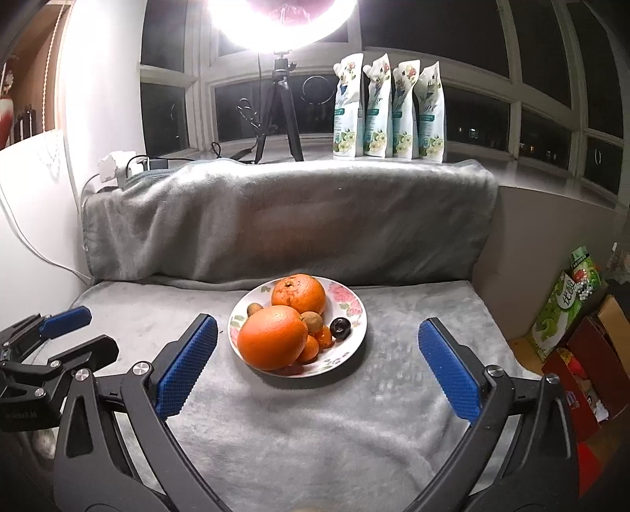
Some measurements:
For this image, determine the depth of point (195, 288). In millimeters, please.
409 mm

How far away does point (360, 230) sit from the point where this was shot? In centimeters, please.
35.4 cm

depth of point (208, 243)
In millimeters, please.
373 mm

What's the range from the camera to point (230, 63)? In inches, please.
31.3 in

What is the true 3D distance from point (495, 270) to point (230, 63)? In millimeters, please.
1214 mm

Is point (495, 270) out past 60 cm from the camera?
No

